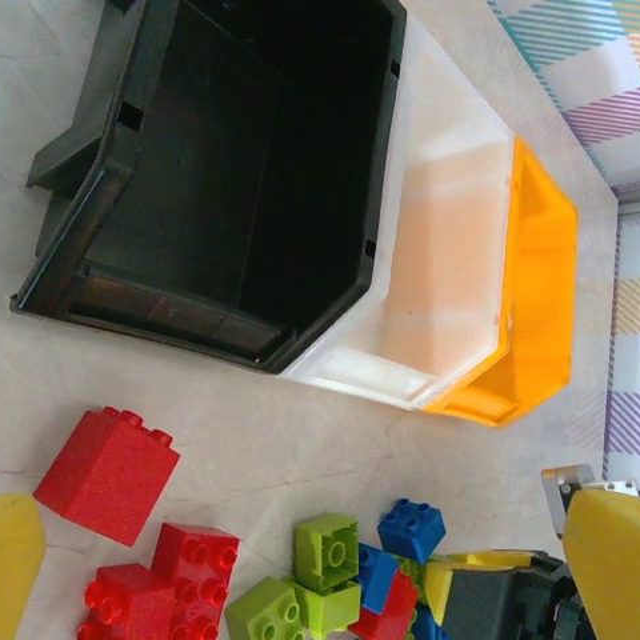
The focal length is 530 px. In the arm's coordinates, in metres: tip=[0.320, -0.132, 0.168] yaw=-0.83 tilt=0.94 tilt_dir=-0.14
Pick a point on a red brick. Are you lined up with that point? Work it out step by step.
Red brick: at (108, 472)
Going straight down, the gripper lands at: (13, 440)
Error right in the image ≈ 0.022 m
Error up in the image ≈ -0.011 m
Image right, in the arm's axes = (cos(yaw), sin(yaw)) = (cos(-0.83), sin(-0.83)) = (0.675, -0.738)
Image up, in the arm's axes = (-sin(yaw), cos(yaw)) = (0.738, 0.675)
Move = error right · image right + error up · image up = 0.022 · (0.675, -0.738) + (-0.011) · (0.738, 0.675) = (0.007, -0.024) m
Target = tip + move = (0.320, -0.132) + (0.007, -0.024) = (0.327, -0.156) m
Distance to move = √(0.007² + (-0.024)²) = 0.025 m
Lined up (within 0.02 m)? 0.025 ≥ 0.02, so no
